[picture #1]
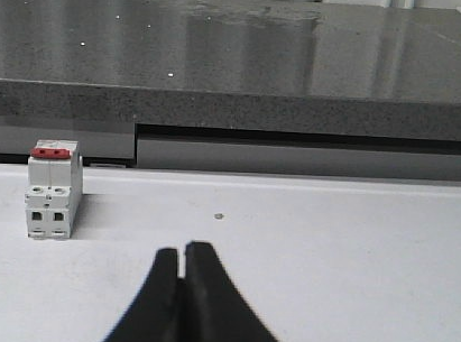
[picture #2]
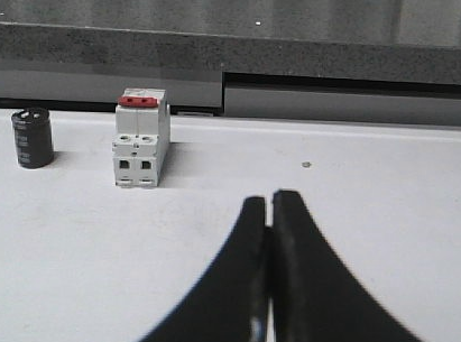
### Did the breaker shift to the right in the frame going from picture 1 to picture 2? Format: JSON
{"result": "yes"}

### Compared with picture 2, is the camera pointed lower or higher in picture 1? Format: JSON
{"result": "higher"}

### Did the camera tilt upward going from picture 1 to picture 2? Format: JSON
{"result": "no"}

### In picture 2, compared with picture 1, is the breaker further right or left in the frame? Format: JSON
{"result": "right"}

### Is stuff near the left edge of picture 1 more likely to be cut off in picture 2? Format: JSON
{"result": "no"}

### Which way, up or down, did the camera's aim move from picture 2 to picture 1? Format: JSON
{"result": "up"}

